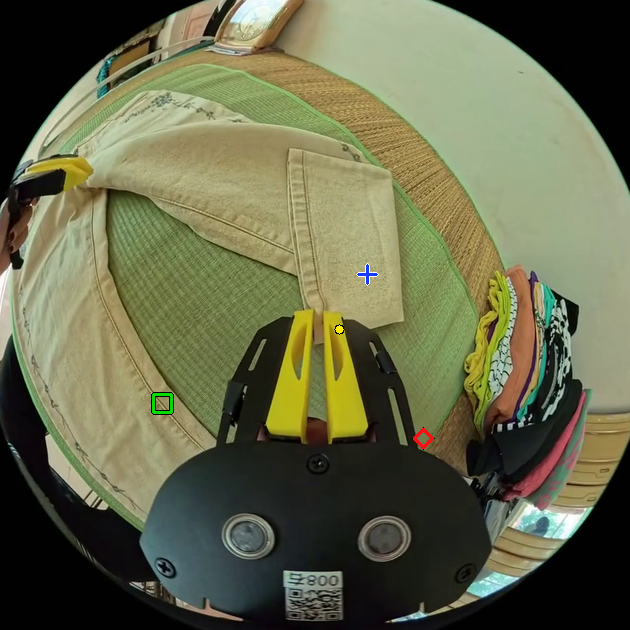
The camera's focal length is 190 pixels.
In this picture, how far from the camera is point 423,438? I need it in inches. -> About 7.5 inches
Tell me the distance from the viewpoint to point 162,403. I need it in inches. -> About 4.3 inches
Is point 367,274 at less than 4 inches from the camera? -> No
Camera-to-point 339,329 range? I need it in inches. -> About 4.0 inches
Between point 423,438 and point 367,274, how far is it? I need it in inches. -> About 8.7 inches
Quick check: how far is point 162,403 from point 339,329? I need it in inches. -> About 5.7 inches
